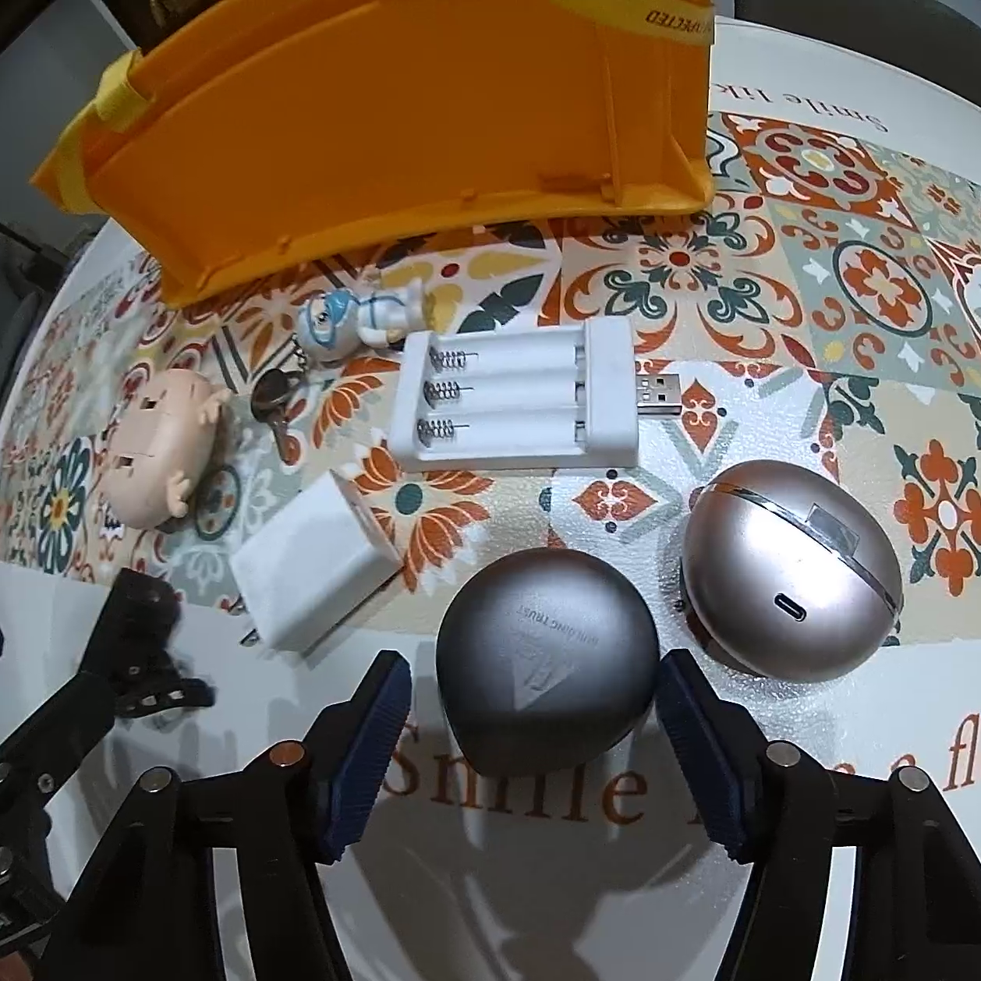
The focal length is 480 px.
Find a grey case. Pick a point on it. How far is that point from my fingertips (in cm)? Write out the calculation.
Where the fingertips would meet: pixel (535, 670), depth ≈ 12.9 cm
Grey case: pixel (547, 657), depth ≈ 10.3 cm
Ahead = object depth - fingertip depth = 10.3 - 12.9 = -2.6 cm
Right of the fingertips ≈ 0.2 cm
Down from the fingertips ≈ -1.0 cm
Total distance = √(ahead² + right² + down²) = √((-2.6)² + 0.2² + (-1.0)²) = 2.8 cm
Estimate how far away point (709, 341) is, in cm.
14.7
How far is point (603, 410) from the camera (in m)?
0.129
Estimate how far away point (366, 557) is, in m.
0.126
